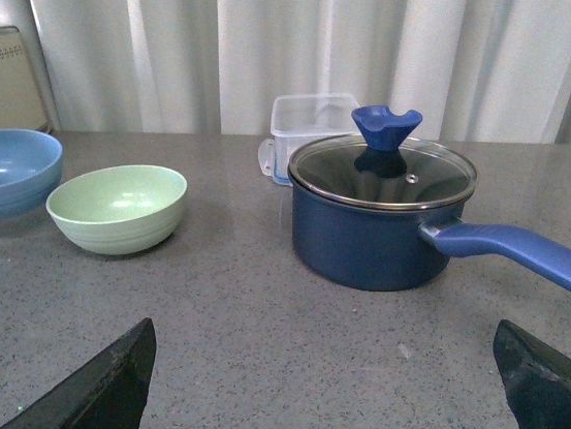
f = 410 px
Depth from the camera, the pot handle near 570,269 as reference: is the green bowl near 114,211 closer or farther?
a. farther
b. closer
a. farther
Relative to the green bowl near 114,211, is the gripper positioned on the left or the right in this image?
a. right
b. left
a. right
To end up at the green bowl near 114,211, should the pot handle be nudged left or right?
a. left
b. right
a. left
